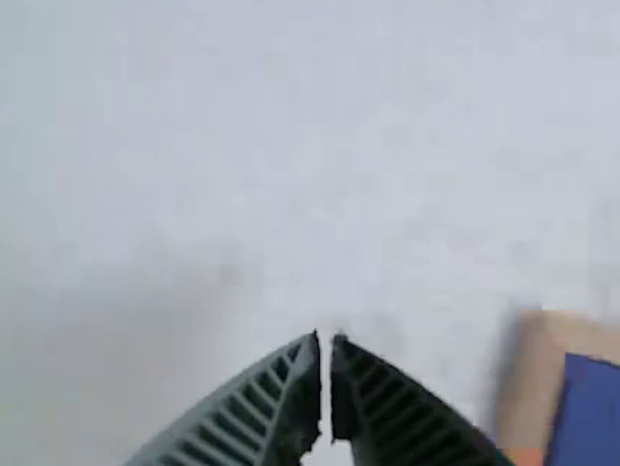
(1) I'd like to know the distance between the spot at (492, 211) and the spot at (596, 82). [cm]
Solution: about 5.1 cm
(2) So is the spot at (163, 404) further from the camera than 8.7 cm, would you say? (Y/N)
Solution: Y
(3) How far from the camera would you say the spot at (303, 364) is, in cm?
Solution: about 11.8 cm
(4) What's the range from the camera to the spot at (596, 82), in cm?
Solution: about 18.9 cm
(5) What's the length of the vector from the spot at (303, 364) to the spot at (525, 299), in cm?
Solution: about 8.4 cm
